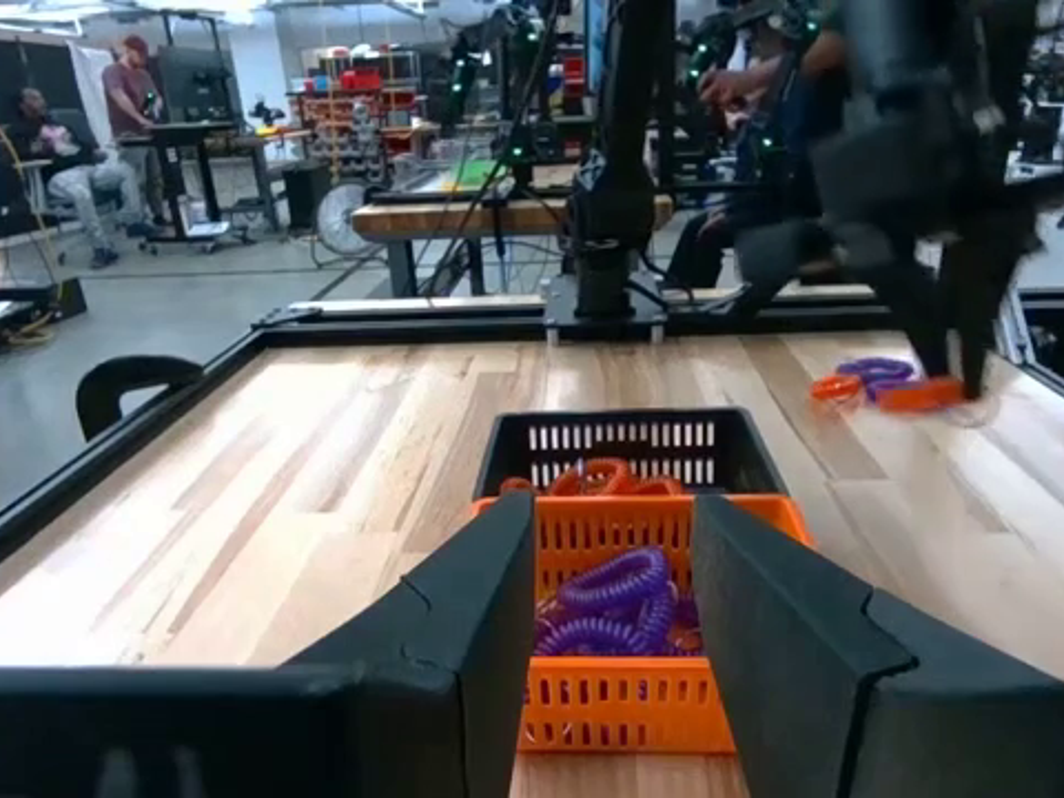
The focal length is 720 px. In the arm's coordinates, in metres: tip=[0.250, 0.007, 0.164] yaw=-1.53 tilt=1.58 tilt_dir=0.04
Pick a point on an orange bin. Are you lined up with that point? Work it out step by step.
Orange bin: at (617, 706)
Spot straight below the gripper: below the picture
Gap right in the picture ~ 0.004 m
Gap up in the picture ~ 0.119 m
Picture right, in the arm's axes = (cos(yaw), sin(yaw)) = (cos(-1.53), sin(-1.53)) = (0.041, -0.999)
Picture up, in the arm's axes = (-sin(yaw), cos(yaw)) = (0.999, 0.041)
Move = gap right * picture right + gap up * picture up = 0.004 * (0.041, -0.999) + 0.119 * (0.999, 0.041) = (0.119, 0.001) m
Target = tip + move = (0.250, 0.007) + (0.119, 0.001) = (0.369, 0.008) m
Length of the move = sqrt(0.119**2 + 0.001**2) = 0.119 m
Lined up (within 0.02 m)? 0.119 >= 0.02, so no
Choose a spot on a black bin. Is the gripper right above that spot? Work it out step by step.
Black bin: at (701, 446)
Spot straight below the gripper: below the picture
Gap right in the picture ~ 0.070 m
Gap up in the picture ~ 0.324 m
Picture right, in the arm's axes = (cos(yaw), sin(yaw)) = (cos(-1.53), sin(-1.53)) = (0.041, -0.999)
Picture up, in the arm's axes = (-sin(yaw), cos(yaw)) = (0.999, 0.041)
Move = gap right * picture right + gap up * picture up = 0.070 * (0.041, -0.999) + 0.324 * (0.999, 0.041) = (0.327, -0.057) m
Target = tip + move = (0.250, 0.007) + (0.327, -0.057) = (0.577, -0.050) m
Length of the move = sqrt(0.327**2 + (-0.057)**2) = 0.332 m
Lined up (within 0.02 m)? 0.332 >= 0.02, so no
